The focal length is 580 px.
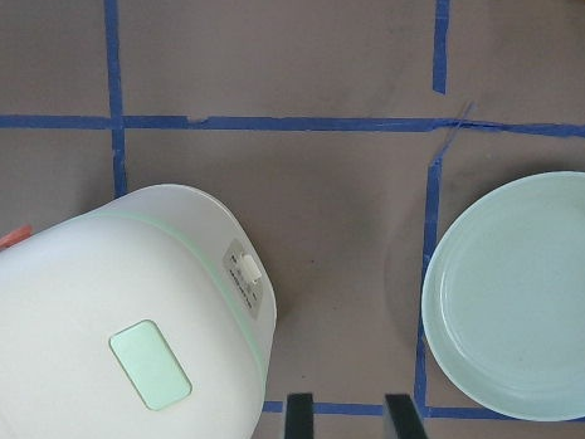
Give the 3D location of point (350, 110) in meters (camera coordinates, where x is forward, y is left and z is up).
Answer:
(0.437, -0.044, 0.083)

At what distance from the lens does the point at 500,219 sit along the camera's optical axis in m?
0.434

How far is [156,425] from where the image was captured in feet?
0.977

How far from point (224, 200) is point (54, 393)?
205 mm

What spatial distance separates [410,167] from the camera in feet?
1.454

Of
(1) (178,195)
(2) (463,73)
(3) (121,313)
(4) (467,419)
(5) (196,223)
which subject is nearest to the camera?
(3) (121,313)

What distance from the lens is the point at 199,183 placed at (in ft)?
1.504

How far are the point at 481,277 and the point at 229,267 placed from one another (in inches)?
8.25

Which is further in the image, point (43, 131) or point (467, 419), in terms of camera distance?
point (467, 419)

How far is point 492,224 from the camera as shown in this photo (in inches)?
17.12

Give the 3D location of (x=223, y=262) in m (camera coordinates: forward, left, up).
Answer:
(0.343, 0.041, -0.025)

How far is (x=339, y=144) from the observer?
1.453 ft

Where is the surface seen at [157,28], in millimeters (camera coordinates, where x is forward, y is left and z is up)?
(434, 100, 142)

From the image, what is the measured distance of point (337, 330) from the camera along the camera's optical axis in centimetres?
47.8

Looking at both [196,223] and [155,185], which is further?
[155,185]

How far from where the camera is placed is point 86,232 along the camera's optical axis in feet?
0.973

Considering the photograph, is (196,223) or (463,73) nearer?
(196,223)

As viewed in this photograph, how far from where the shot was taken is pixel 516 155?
17.13 inches

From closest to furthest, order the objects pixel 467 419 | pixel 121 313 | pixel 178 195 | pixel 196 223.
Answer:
pixel 121 313, pixel 196 223, pixel 178 195, pixel 467 419

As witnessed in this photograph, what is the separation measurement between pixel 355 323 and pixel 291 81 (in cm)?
20.0

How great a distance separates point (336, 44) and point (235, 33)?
0.245 ft

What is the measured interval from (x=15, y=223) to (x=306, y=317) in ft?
0.813

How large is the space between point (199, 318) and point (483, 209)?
0.239 meters
